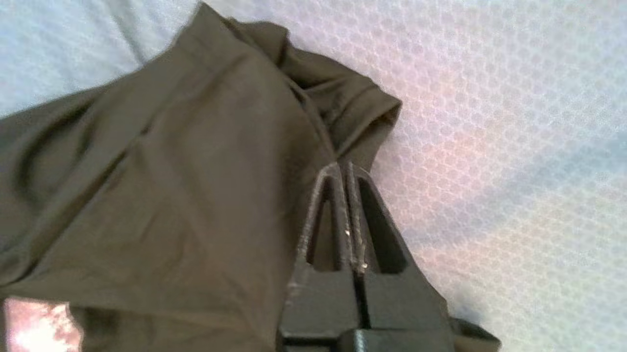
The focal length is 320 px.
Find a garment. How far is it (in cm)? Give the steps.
Pixel: (159, 166)
Opposite edges: (84, 332), (249, 23)
Apparent size = sqrt((249 - 84)^2 + (332 - 23)^2) = 350 px
Real size: about 20.1 cm
Distance = focal length * real size / apparent size = 320 * 20.1 / 350 = 18.4 cm
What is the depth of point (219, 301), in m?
0.176
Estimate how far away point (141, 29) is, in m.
0.183
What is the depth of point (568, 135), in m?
0.181
